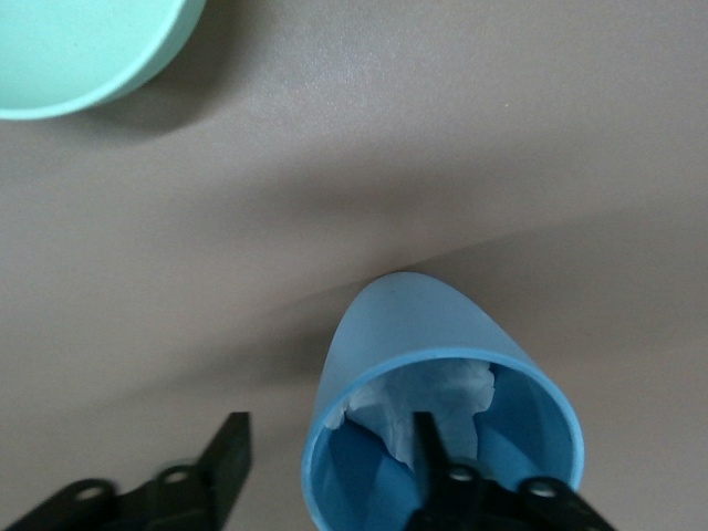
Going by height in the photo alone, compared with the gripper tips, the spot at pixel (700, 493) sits lower.
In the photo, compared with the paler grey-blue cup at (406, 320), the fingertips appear lower.
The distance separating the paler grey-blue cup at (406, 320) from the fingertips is 6 cm.
